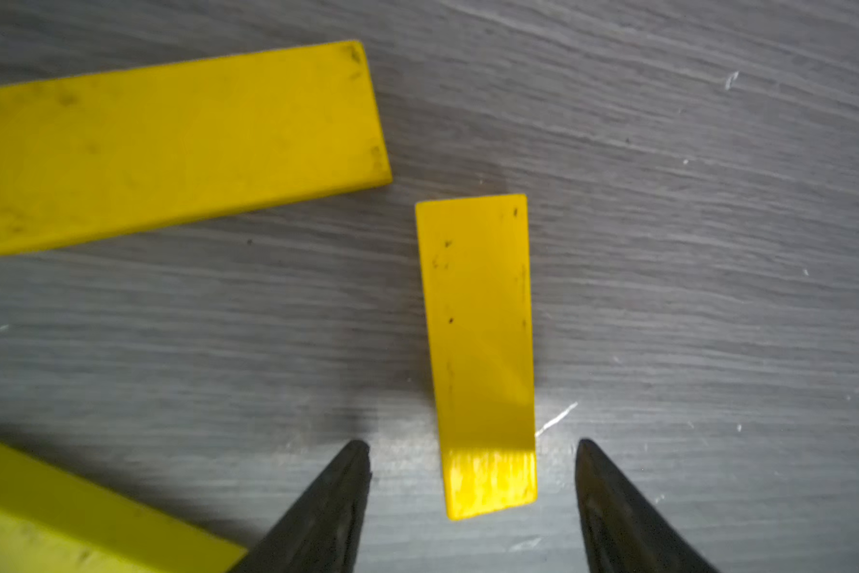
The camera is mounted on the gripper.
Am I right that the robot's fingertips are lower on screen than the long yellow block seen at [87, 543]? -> No.
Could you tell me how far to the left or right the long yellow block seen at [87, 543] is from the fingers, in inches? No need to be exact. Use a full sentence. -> For the fingers to line up with the long yellow block seen at [87, 543], the hand should shift 4 inches left.
